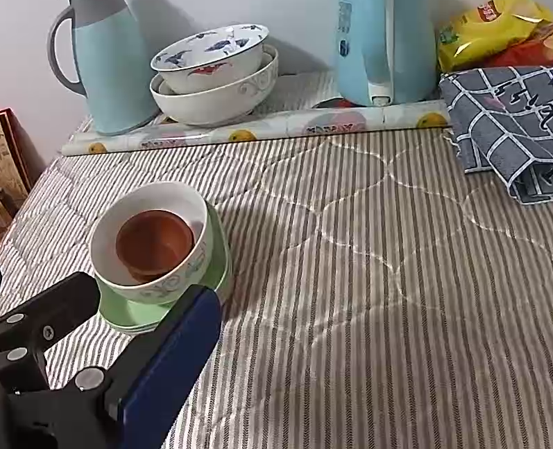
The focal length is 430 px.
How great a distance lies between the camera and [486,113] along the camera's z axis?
40.1 cm

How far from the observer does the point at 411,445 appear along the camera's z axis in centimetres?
27.1

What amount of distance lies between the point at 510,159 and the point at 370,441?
290mm

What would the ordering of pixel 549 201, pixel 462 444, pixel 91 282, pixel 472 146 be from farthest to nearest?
pixel 472 146
pixel 549 201
pixel 462 444
pixel 91 282

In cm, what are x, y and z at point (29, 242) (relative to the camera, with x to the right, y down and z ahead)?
(-35.6, 3.6, 53.4)

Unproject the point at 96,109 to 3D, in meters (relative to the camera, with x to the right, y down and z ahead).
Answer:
(-0.305, -0.173, 0.640)

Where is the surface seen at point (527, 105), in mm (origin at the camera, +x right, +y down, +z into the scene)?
(289, -137, 420)

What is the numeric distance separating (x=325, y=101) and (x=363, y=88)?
3.18 inches

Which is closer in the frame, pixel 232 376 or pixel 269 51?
pixel 232 376

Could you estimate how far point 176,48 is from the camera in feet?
2.081

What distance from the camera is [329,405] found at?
30.9 cm

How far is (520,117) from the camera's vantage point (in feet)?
1.362

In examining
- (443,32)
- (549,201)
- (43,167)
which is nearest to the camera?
(549,201)

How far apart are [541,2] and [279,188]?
522mm

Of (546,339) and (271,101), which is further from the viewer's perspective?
(271,101)

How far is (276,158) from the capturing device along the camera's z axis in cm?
53.2

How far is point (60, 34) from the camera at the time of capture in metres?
0.704

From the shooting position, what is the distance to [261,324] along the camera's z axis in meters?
0.375

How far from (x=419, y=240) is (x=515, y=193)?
0.119m

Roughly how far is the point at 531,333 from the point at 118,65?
25.11 inches

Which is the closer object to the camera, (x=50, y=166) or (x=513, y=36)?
(x=513, y=36)

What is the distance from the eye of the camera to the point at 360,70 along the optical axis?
51.6cm

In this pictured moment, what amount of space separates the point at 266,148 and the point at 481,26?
0.347 m
